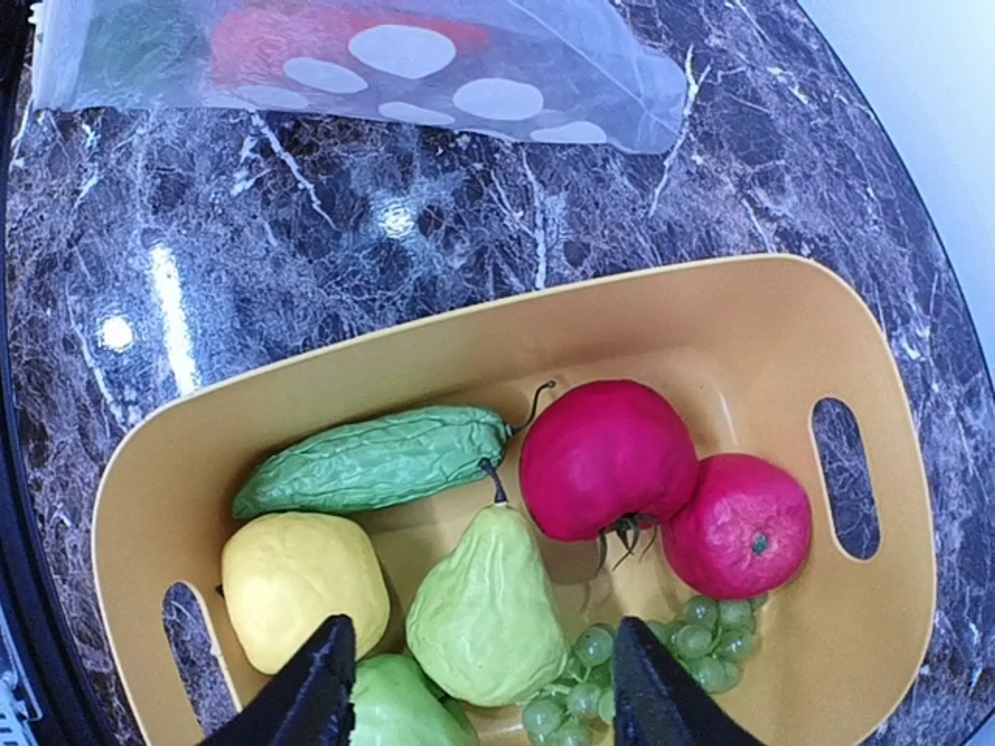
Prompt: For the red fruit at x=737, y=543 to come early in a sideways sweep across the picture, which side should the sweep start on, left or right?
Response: right

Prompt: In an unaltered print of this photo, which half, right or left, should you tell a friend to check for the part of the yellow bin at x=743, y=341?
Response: right

